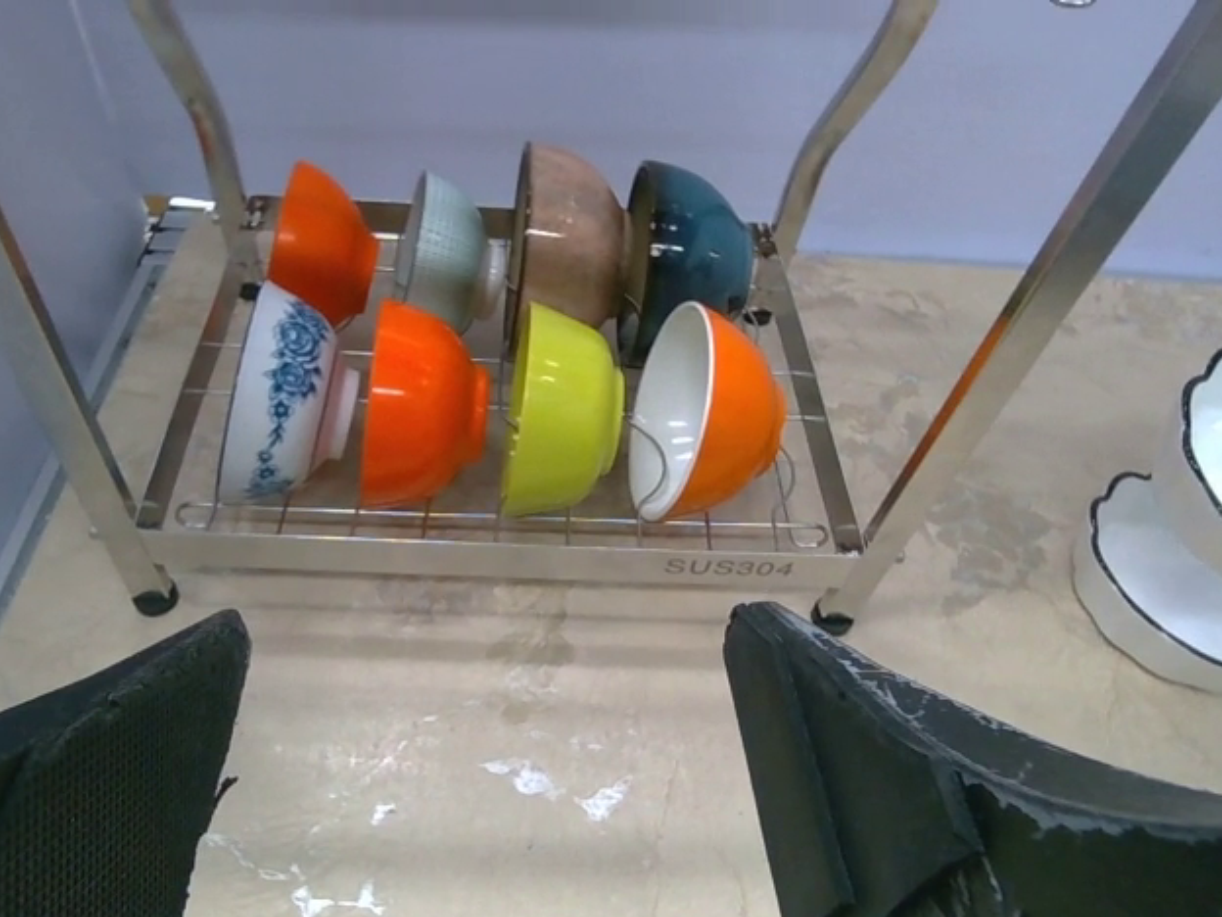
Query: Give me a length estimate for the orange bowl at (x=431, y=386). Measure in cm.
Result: 9.2 centimetres
